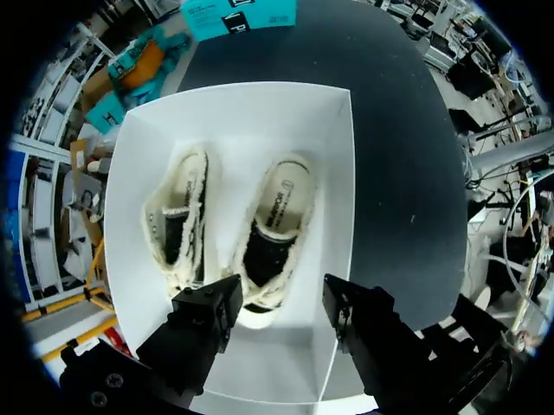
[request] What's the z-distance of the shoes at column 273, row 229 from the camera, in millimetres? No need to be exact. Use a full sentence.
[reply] The shoes at column 273, row 229 has a depth from the camera of 236mm.
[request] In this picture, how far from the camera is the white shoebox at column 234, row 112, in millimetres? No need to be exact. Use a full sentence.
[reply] The white shoebox at column 234, row 112 appears at a camera distance of 207mm.
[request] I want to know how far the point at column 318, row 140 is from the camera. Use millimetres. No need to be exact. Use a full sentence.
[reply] The depth of the point at column 318, row 140 is 277mm.
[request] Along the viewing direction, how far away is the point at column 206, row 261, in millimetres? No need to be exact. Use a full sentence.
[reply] From where the picture was taken, the point at column 206, row 261 is about 259mm away.
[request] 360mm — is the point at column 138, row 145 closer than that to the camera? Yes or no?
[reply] Yes
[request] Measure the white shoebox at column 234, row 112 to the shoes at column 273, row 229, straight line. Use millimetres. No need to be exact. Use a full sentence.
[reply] The shoes at column 273, row 229 lies at a distance from the white shoebox at column 234, row 112 of about 162mm.
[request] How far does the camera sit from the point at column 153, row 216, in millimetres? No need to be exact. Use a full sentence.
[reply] The estimated depth of the point at column 153, row 216 from the camera is 200mm.
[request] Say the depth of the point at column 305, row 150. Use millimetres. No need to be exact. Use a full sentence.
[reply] In camera coordinates, the point at column 305, row 150 has a depth of 283mm.
